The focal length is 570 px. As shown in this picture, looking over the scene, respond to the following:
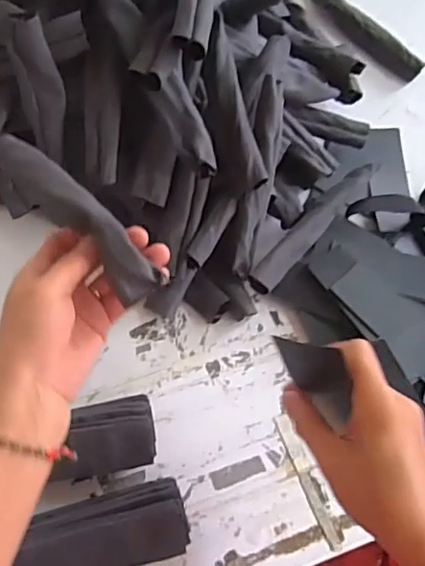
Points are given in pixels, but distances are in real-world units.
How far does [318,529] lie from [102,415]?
218mm

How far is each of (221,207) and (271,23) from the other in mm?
274

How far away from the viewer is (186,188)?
1.782 ft

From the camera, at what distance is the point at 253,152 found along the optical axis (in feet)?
1.74

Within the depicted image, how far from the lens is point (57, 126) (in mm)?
535

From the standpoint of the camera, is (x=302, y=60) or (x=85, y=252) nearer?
(x=85, y=252)

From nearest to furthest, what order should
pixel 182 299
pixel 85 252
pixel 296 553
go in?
pixel 85 252
pixel 296 553
pixel 182 299

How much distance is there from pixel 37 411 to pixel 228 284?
26.8cm

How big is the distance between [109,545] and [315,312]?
11.65 inches

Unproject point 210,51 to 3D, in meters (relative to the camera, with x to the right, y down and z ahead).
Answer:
(-0.004, -0.214, 0.541)

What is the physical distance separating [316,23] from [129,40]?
32.3cm

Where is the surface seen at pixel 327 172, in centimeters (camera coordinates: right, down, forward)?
(11.8, -11.5, 61.6)

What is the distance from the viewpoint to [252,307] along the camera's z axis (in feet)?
1.87

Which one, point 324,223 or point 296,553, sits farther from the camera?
point 324,223

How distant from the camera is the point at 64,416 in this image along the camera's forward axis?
0.37 metres

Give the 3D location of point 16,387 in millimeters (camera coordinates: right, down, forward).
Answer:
(-124, 66, 345)

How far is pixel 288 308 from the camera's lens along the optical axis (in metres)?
0.59

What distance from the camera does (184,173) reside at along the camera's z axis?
54.3cm

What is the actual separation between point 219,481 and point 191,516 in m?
0.04

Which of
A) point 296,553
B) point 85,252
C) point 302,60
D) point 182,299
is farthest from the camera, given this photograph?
point 302,60

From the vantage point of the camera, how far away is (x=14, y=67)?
515mm

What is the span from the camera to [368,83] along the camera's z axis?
0.73 m

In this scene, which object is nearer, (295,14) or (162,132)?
(162,132)
